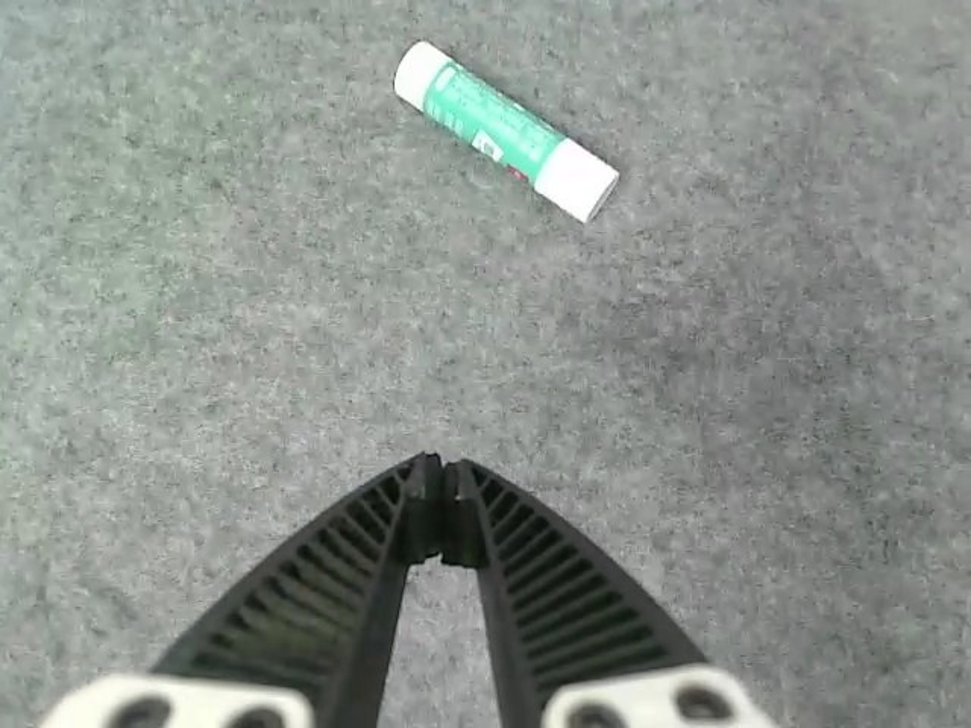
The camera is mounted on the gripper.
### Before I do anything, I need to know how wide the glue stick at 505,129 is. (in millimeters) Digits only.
19

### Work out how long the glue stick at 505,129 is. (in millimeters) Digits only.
87

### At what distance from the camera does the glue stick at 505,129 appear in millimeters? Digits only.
233

